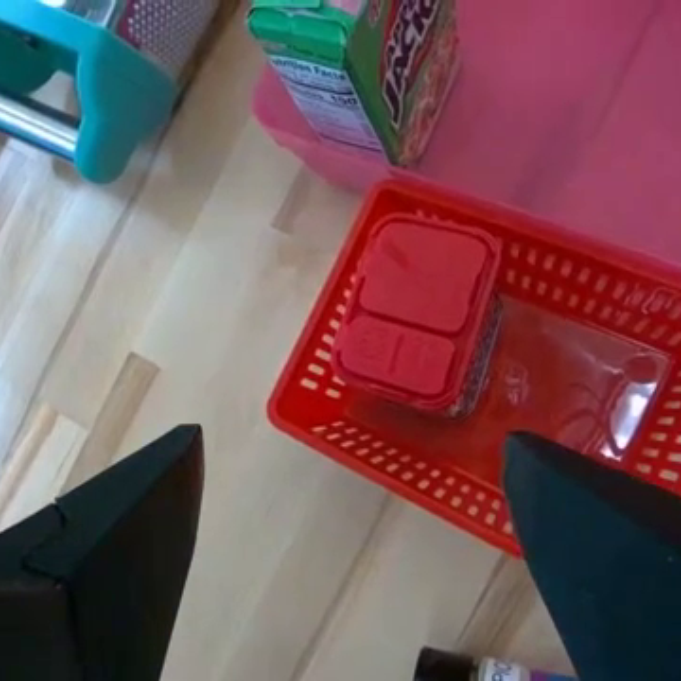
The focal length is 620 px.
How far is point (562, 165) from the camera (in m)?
0.287
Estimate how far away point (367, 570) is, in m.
0.286
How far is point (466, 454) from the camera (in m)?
0.278
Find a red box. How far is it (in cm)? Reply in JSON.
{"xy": [417, 313], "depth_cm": 21.2}
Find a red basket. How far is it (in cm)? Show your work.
Location: (672, 313)
Edge pixels: (449, 521), (581, 240)
Apparent size = sqrt((581 - 449)^2 + (521 - 240)^2) = 310 px
Actual size ≈ 11.3 cm
Depth = focal length * actual size / apparent size = 620 * 11.3 / 310 = 22.6 cm
